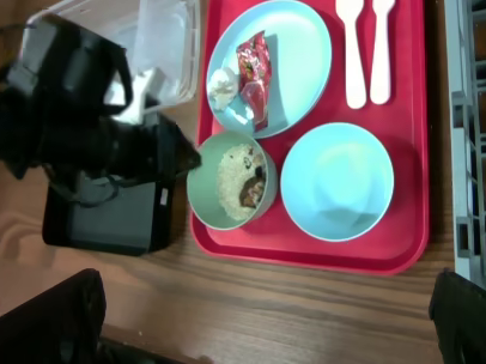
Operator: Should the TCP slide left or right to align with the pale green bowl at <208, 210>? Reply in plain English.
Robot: The answer is left.
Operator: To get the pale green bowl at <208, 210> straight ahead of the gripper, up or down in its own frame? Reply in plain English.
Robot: Go down.
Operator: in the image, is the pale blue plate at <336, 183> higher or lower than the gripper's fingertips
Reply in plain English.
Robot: In the image, the pale blue plate at <336, 183> appears higher than the gripper's fingertips.
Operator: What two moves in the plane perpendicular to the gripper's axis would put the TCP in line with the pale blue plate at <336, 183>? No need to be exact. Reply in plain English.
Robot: You'd move 75 millimeters right and 145 millimeters down.
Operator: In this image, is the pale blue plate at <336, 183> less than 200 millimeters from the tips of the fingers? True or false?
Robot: false
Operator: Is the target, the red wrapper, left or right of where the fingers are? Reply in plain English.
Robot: From what I can see, left.
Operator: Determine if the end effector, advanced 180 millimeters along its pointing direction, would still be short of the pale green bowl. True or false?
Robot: true
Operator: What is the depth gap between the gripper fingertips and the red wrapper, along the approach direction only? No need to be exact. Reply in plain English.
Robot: About 441 millimeters, forward only.
